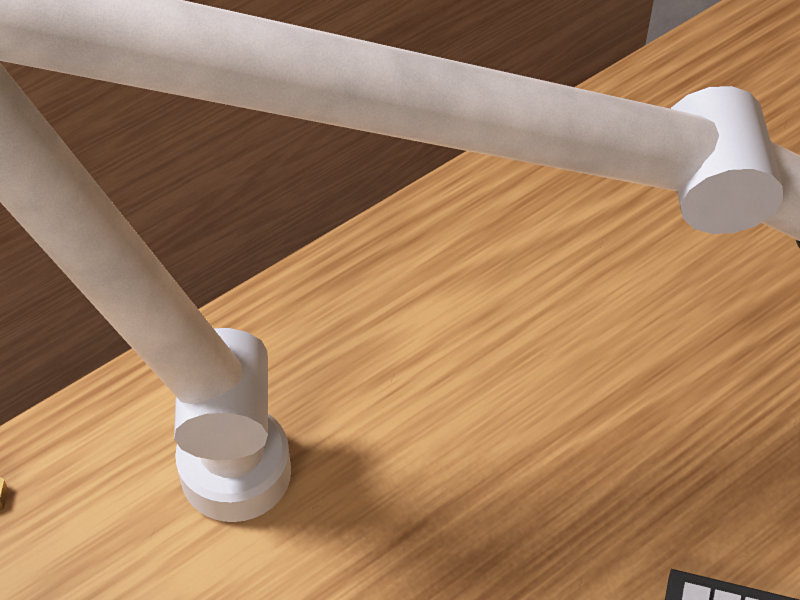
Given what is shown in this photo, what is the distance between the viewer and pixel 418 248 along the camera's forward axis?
1097 millimetres

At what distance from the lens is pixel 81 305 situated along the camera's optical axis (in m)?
1.482

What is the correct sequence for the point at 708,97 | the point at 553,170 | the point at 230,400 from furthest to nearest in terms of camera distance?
1. the point at 553,170
2. the point at 230,400
3. the point at 708,97

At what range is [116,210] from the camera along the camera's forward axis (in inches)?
30.04

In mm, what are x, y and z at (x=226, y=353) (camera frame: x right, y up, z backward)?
(-102, -32, -866)

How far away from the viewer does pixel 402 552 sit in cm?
95.2

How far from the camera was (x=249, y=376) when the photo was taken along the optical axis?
886 millimetres

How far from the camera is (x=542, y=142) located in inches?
29.62

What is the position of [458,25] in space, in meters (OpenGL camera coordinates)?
(0.063, 0.294, -1.573)

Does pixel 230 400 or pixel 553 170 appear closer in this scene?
pixel 230 400

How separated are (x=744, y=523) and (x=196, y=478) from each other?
35.8cm

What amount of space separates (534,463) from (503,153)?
30.2 cm

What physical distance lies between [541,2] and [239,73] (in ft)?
3.348

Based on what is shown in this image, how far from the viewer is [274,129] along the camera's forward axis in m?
1.491

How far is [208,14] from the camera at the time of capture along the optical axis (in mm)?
675

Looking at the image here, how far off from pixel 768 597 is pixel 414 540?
0.226 m

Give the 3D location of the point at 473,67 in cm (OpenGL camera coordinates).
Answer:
(3.7, 11.7, -74.2)

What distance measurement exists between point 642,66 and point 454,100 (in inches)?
20.57

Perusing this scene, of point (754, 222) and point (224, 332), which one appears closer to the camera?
point (754, 222)

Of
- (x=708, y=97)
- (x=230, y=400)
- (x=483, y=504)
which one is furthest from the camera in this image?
(x=483, y=504)

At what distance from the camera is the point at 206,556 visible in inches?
37.39

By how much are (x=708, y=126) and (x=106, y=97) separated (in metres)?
0.669

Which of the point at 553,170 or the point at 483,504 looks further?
the point at 553,170
